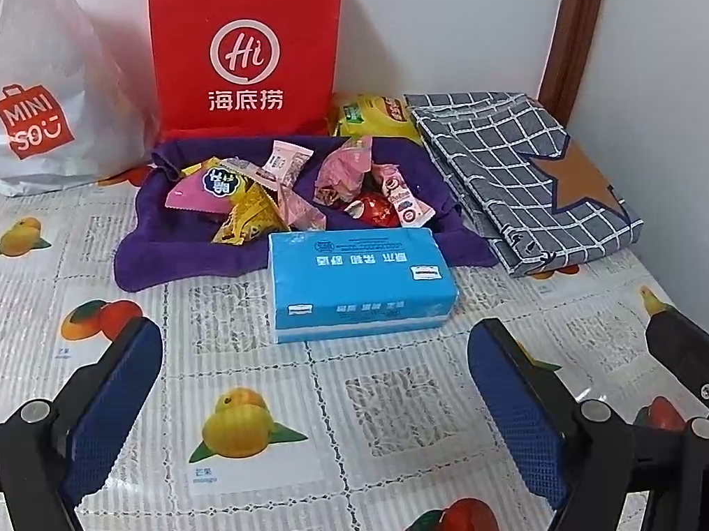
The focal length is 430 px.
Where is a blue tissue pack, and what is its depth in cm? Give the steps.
Pixel: (358, 283)
Endpoints: (272, 288), (455, 279)
Size in the image = √((455 − 272)² + (288 − 279)²) = 183 px
Real size ≈ 15.4 cm
Distance from the camera = focal length × real size ÷ size in the image = 430 × 15.4 ÷ 183 = 36.2 cm
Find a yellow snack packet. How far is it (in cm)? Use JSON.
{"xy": [368, 116], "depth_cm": 60.8}
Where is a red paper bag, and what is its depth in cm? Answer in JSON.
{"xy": [246, 42], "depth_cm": 48.3}
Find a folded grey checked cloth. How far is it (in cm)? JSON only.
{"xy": [517, 168], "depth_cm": 56.6}
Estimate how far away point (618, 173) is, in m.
0.613
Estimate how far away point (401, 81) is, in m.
0.686
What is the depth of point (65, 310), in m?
0.355
